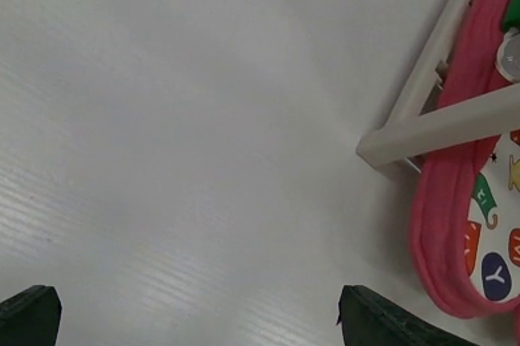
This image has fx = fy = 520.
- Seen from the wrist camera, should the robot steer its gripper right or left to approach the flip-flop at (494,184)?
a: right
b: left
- a
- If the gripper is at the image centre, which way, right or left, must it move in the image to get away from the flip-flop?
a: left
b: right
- a
